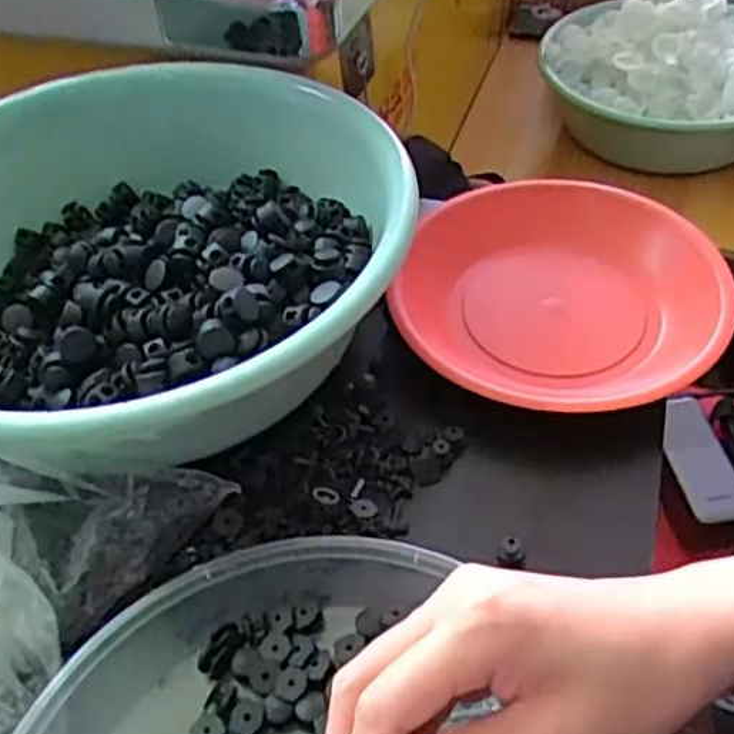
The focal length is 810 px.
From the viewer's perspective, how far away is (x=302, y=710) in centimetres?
32.9

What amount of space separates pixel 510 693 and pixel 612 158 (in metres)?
0.83

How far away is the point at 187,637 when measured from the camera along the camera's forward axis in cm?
36.5

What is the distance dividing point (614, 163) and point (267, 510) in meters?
0.74

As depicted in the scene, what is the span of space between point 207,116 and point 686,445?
0.48 meters

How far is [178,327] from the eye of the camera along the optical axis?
382 millimetres

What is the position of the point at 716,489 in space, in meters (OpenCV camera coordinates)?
(0.293, 0.103, 0.671)

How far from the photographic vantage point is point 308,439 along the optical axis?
423 mm

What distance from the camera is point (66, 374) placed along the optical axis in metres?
0.39

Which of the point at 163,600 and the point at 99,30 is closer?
the point at 163,600

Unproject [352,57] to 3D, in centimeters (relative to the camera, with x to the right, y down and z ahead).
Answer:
(-1.1, -24.7, 63.7)

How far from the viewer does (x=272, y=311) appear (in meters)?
0.38

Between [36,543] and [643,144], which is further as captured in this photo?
[643,144]

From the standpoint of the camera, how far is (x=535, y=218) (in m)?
0.53

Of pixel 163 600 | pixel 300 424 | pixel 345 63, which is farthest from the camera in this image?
pixel 345 63

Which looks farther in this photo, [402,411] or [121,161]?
[121,161]

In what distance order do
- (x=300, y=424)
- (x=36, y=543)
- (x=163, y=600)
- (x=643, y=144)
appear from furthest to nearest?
1. (x=643, y=144)
2. (x=300, y=424)
3. (x=36, y=543)
4. (x=163, y=600)

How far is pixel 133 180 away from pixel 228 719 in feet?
1.21

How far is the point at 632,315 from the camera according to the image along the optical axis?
0.47 meters

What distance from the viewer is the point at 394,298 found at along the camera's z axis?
0.45 m

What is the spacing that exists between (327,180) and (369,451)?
0.19 m

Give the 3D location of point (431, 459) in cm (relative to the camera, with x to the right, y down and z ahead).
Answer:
(3.3, 4.7, 41.2)

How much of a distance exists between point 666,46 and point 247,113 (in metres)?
0.60
